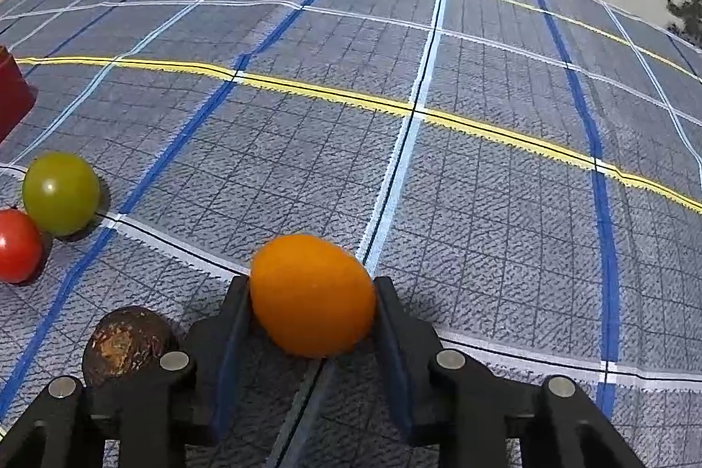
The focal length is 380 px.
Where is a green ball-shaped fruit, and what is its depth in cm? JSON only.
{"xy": [61, 189], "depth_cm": 13.0}
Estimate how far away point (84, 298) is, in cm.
12.8
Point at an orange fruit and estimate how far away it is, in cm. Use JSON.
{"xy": [310, 290], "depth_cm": 9.7}
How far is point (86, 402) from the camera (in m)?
0.063
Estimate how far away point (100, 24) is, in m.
0.301
